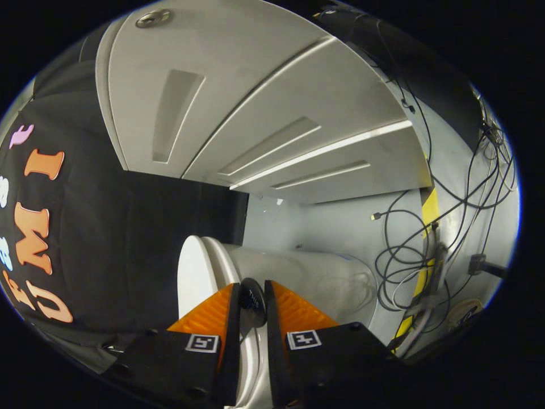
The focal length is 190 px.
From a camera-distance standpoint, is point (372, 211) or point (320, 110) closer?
point (320, 110)

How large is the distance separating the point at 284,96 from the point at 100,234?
2.847 ft

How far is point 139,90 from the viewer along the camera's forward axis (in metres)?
0.103

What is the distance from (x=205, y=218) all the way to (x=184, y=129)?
0.737 m

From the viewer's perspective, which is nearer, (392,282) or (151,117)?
(151,117)

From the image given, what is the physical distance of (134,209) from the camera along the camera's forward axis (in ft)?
2.074

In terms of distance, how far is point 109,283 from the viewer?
52.9 centimetres

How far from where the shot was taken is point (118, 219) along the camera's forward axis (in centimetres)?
58.6

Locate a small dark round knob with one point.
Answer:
[252,297]

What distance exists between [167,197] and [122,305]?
2.261 ft

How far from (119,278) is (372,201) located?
1.000m

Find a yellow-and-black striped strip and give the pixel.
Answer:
(429, 209)

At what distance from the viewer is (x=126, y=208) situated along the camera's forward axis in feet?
1.993

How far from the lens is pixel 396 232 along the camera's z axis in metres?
0.264

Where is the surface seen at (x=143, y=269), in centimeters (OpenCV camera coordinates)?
(-58.4, 34.3, 65.7)

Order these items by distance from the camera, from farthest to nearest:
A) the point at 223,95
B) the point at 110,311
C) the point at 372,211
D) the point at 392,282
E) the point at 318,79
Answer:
the point at 110,311 → the point at 372,211 → the point at 392,282 → the point at 223,95 → the point at 318,79

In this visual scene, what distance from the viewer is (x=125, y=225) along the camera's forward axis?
607 mm

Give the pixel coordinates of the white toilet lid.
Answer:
(195,278)

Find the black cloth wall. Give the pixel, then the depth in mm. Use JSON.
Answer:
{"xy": [119, 239], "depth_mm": 586}

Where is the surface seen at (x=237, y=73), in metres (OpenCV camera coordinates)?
(-0.021, -0.111, 0.102)

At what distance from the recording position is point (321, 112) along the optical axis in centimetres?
13.6
